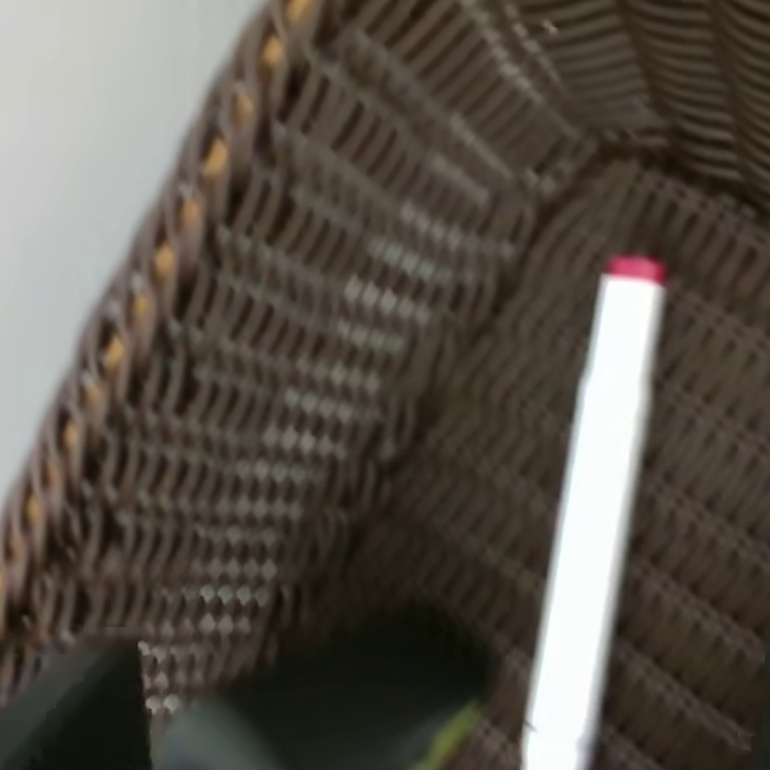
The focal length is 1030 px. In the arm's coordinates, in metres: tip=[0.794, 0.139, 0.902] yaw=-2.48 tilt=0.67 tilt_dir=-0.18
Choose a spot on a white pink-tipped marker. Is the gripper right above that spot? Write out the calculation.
White pink-tipped marker: at (593, 528)
Where the gripper would land: (709, 576)
Error right in the picture ≈ -0.023 m
Error up in the picture ≈ 0.011 m
Picture right, in the arm's axes = (cos(yaw), sin(yaw)) = (cos(-2.48), sin(-2.48)) = (-0.789, -0.614)
Picture up, in the arm's axes = (-sin(yaw), cos(yaw)) = (0.614, -0.789)
Move = error right × picture right + error up × picture up = -0.023 × (-0.789, -0.614) + 0.011 × (0.614, -0.789) = (0.025, 0.005) m
Target = tip + move = (0.794, 0.139) + (0.025, 0.005) = (0.819, 0.144) m
Distance to move = √(0.025² + 0.005²) = 0.025 m
Lined up (within 0.02 m)? 0.025 ≥ 0.02, so no
